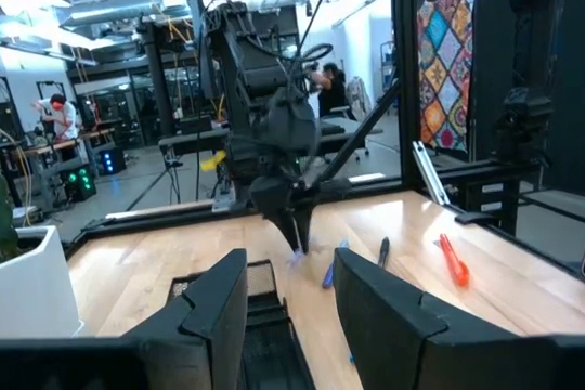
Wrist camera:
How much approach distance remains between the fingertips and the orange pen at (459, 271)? 27.5 centimeters
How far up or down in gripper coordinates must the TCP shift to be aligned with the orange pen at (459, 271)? Down: 17.3 centimeters
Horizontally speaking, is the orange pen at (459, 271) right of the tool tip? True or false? True
